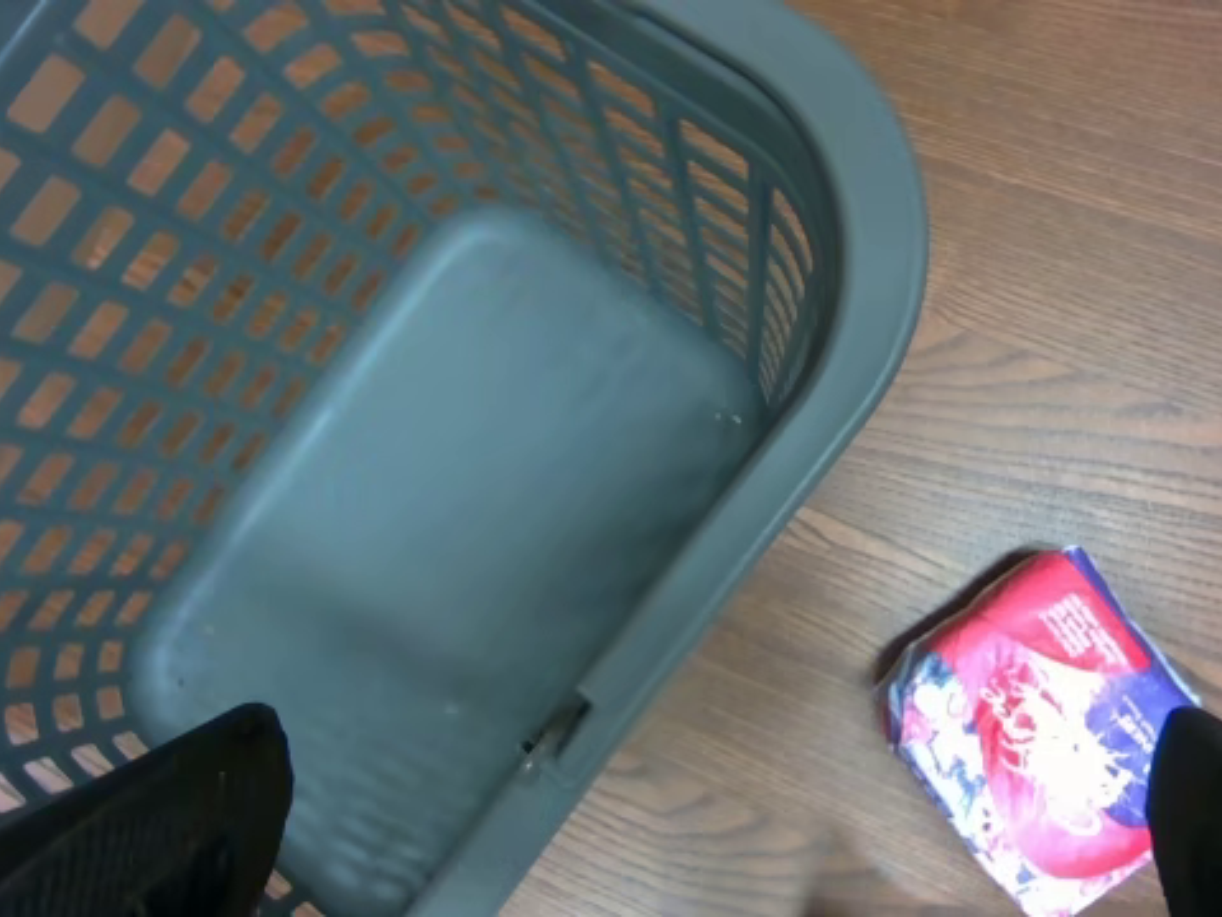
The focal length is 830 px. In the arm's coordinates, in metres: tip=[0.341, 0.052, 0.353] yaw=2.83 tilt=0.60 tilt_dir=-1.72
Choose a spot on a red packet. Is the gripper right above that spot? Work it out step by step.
Red packet: pixel (1034, 691)
Where the gripper would land: (772, 611)
Offset right in the image ~ 0.120 m
Offset up in the image ~ -0.032 m
Image right, in the arm's axes = (cos(yaw), sin(yaw)) = (cos(2.83), sin(2.83)) = (-0.952, 0.307)
Image up, in the arm's axes = (-sin(yaw), cos(yaw)) = (-0.307, -0.952)
Move = offset right * image right + offset up * image up = 0.120 * (-0.952, 0.307) + (-0.032) * (-0.307, -0.952) = (-0.104, 0.067) m
New position = tip + move = (0.341, 0.052) + (-0.104, 0.067) = (0.237, 0.119) m
Length of the move = sqrt((-0.104)**2 + 0.067**2) = 0.124 m
Lined up (within 0.02 m)? 0.124 >= 0.02, so no
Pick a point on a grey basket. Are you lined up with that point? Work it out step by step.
Grey basket: pixel (207, 179)
Where the gripper would land: (772, 611)
Offset right in the image ~ -0.230 m
Offset up in the image ~ 0.179 m
Image right, in the arm's axes = (cos(yaw), sin(yaw)) = (cos(2.83), sin(2.83)) = (-0.952, 0.307)
Image up, in the arm's axes = (-sin(yaw), cos(yaw)) = (-0.307, -0.952)
Move = offset right * image right + offset up * image up = -0.230 * (-0.952, 0.307) + 0.179 * (-0.307, -0.952) = (0.164, -0.241) m
New position = tip + move = (0.341, 0.052) + (0.164, -0.241) = (0.505, -0.189) m
Length of the move = sqrt(0.164**2 + (-0.241)**2) = 0.292 m
Lined up (within 0.02 m)? 0.292 >= 0.02, so no
